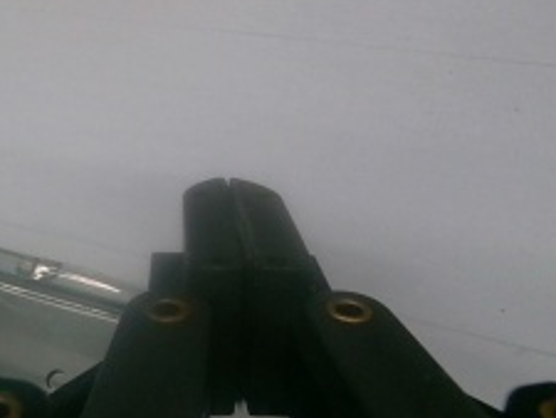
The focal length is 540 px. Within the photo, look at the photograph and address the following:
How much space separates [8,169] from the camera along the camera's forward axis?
0.563ft

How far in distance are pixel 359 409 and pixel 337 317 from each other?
0.016m

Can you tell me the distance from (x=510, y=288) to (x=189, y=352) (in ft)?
0.373

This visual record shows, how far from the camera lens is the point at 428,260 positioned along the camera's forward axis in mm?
156

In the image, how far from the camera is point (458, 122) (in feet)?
0.610

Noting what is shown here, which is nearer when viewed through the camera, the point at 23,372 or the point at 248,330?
the point at 248,330

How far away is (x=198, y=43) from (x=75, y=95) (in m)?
0.053

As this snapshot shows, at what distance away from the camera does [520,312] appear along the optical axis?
14.9cm

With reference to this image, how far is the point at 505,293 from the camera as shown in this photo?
15.2 cm

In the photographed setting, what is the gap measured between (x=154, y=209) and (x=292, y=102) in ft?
0.206

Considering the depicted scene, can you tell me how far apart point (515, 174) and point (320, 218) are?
60mm

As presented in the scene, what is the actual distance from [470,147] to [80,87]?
137mm

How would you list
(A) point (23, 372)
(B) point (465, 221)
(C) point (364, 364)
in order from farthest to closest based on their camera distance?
(B) point (465, 221)
(A) point (23, 372)
(C) point (364, 364)

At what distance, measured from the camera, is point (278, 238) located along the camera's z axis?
0.284 feet

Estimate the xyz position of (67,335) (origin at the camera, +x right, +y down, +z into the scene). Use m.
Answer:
(-0.056, 0.034, 0.136)

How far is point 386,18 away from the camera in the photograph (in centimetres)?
21.7

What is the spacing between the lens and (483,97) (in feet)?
0.631

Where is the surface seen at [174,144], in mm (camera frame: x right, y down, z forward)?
(-35, -22, 179)

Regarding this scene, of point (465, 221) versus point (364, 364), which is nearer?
point (364, 364)

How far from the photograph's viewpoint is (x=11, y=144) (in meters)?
0.178

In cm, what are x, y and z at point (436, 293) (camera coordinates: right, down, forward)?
(4.1, 2.2, 15.1)

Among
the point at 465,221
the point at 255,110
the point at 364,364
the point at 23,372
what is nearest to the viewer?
the point at 364,364

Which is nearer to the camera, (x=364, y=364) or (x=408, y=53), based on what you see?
(x=364, y=364)
